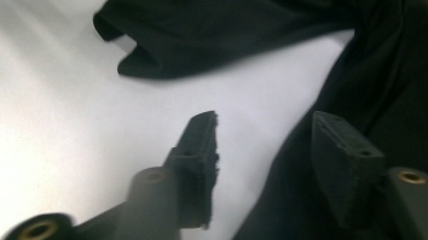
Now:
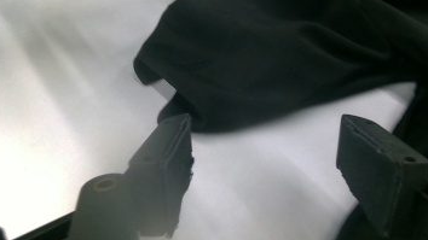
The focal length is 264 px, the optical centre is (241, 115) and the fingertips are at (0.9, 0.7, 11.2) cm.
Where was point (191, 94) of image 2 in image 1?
[150, 45]
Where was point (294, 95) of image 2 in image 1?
[244, 43]
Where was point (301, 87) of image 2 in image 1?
[250, 35]
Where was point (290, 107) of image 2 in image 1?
[240, 54]
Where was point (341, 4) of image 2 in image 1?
out of view
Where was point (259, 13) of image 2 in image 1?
out of view
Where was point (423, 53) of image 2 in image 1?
out of view
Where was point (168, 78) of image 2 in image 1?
[130, 34]
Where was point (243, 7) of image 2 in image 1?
out of view
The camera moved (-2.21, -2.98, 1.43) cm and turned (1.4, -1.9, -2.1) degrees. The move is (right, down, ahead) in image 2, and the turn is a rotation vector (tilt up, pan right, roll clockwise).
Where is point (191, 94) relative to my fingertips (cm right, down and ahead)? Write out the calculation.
Match in image 1: (150, 45)
Lens distortion: small
Corrected for the turn = (150, 45) rotated by (-1.4, 1.9, 2.1) degrees = (163, 49)
Shift in y = 49 - 94 = -45 px
Pixels from centre = 49 - 115 = -66 px
Depth = (focal length * move down - pixels from centre * move ahead) / shift = (264 * (-2.98) - (-66) * 1.43) / (-45) = (-786.72 - (-94.38)) / (-45) = -692.34 / (-45) = 15.4 cm
Right of the camera = (x - centre x) * depth / focal length = (191 - 241) * 15.4 / 264 = -2.9 cm
Down from the camera = (y - centre y) * depth / focal length = (94 - 115) * 15.4 / 264 = -1.2 cm
Offset = (right, down, depth) - fingertips = (-2.9, -1.2, 15.4) - (0.9, 0.7, 11.2) = (-3.8, -1.9, 4.2) cm
If I closed now, would that point be between the fingertips? no
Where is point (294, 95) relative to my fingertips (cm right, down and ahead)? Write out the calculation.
Match in image 1: (244, 43)
Lens distortion: small
Corrected for the turn = (244, 43) rotated by (-1.4, 1.9, 2.1) degrees = (255, 50)
Shift in y = 50 - 95 = -45 px
Pixels from centre = 50 - 115 = -65 px
Depth = (focal length * move down - pixels from centre * move ahead) / shift = (264 * (-2.98) - (-65) * 1.43) / (-45) = (-786.72 - (-92.95)) / (-45) = -693.77 / (-45) = 15.4 cm
Right of the camera = (x - centre x) * depth / focal length = (294 - 241) * 15.4 / 264 = 3.1 cm
Down from the camera = (y - centre y) * depth / focal length = (95 - 115) * 15.4 / 264 = -1.2 cm
Offset = (right, down, depth) - fingertips = (3.1, -1.2, 15.4) - (0.9, 0.7, 11.2) = (2.2, -1.9, 4.2) cm
If I closed now, would that point be between the fingertips? no
